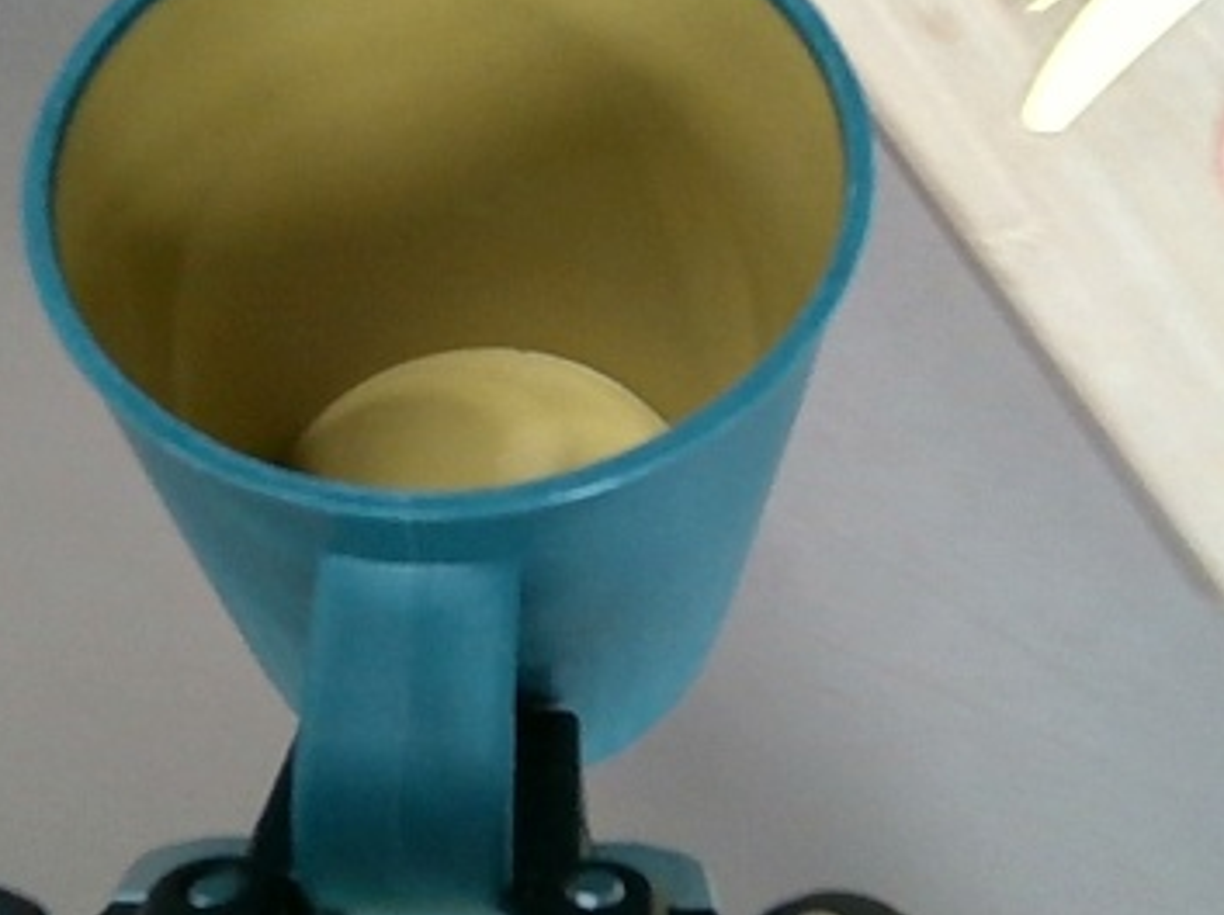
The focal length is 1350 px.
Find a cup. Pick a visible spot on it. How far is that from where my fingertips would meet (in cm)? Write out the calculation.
Where the fingertips would meet: pixel (436, 841), depth ≈ 16.4 cm
Cup: pixel (452, 181), depth ≈ 17.8 cm
Forward = object depth − fingertip depth = 17.8 − 16.4 = 1.4 cm
Right of the fingertips ≈ 0.1 cm
Down from the fingertips ≈ -8.2 cm
Straight-line distance = √(forward² + right² + down²) = √(1.4² + 0.1² + (-8.2)²) = 8.3 cm
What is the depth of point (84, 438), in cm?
40.8
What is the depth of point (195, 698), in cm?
41.8
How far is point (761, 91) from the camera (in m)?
0.144
